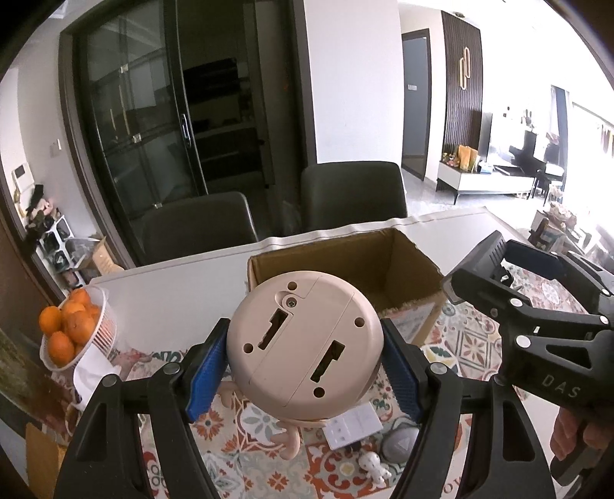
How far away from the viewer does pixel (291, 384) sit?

Approximately 8.1 cm.

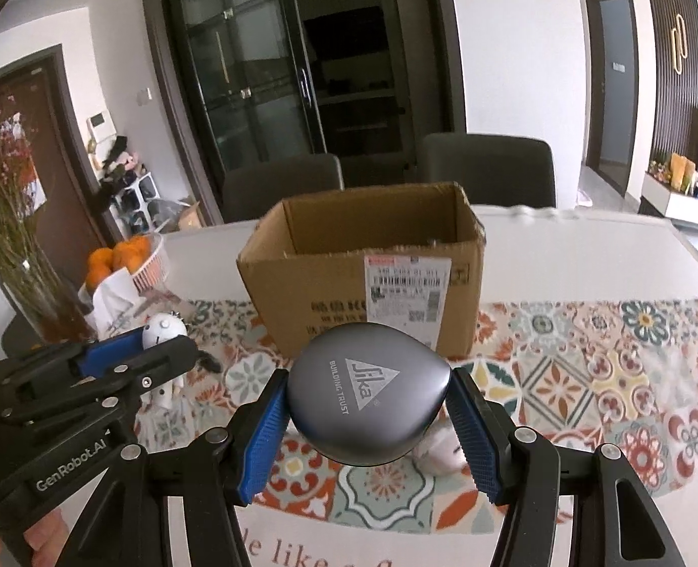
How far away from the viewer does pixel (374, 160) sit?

Approximately 259.7 cm.

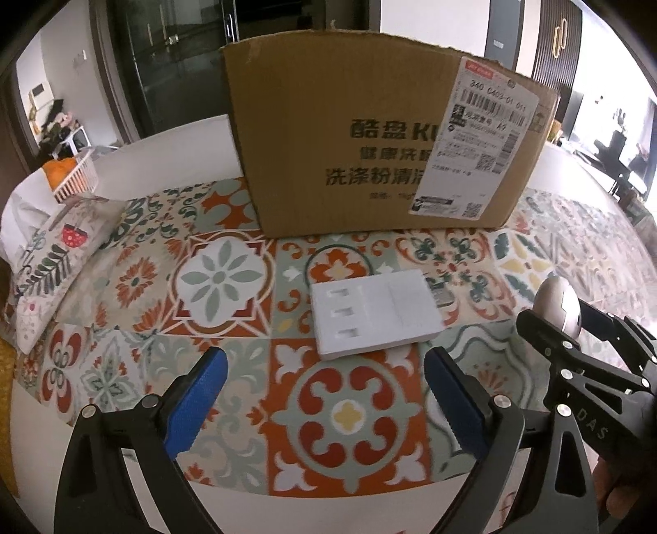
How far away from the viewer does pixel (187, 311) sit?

Approximately 16.9 cm.

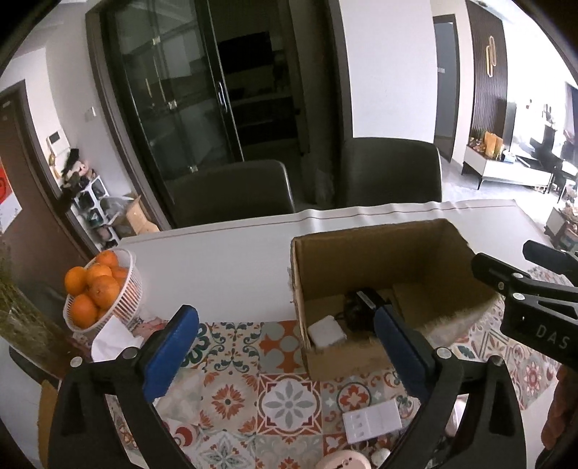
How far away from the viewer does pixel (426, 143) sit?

Approximately 60.6 cm.

